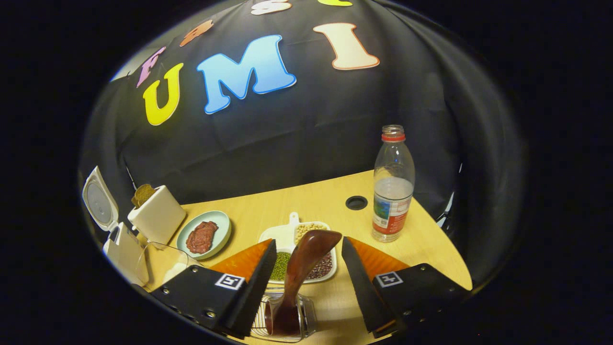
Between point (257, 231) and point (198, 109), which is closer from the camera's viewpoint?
point (257, 231)

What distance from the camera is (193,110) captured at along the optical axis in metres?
0.399

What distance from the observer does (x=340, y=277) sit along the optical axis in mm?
180

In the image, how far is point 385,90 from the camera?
0.382 metres

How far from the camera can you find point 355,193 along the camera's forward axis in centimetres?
37.3

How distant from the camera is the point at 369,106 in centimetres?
41.1

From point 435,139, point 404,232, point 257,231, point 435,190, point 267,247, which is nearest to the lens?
point 267,247

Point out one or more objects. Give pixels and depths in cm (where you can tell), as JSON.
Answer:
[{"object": "clear bottle", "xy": [392, 184]}, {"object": "blue plate", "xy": [221, 225], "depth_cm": 35.5}, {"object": "wooden spoon", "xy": [303, 269], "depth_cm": 9.3}, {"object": "chopstick holder", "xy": [304, 317]}]

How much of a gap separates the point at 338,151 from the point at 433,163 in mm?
379

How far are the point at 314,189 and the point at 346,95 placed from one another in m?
0.343

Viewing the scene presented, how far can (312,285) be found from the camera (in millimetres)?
176

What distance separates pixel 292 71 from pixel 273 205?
0.464 meters

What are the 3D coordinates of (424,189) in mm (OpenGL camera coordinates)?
(457, -64, -473)

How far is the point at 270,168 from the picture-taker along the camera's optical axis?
508mm

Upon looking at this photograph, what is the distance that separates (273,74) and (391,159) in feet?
1.482

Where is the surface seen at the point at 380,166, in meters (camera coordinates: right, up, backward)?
(0.087, 0.012, -0.171)

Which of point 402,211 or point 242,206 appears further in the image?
point 242,206

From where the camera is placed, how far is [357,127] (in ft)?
1.450
